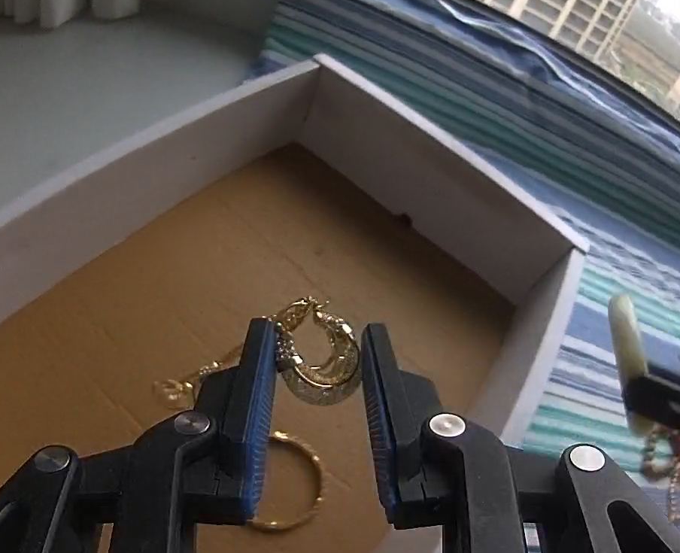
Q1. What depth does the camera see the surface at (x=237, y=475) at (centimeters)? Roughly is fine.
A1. It's about 7 centimeters away.

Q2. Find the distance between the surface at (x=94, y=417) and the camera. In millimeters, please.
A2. It's about 261 millimeters away.

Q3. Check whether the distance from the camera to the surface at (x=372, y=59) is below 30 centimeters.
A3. No.

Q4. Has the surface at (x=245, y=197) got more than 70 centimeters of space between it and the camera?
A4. No.

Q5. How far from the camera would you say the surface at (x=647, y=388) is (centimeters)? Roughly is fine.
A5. Looks like 17 centimeters.

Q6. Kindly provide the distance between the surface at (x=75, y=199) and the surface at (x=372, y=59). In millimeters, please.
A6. Somewhere around 428 millimeters.

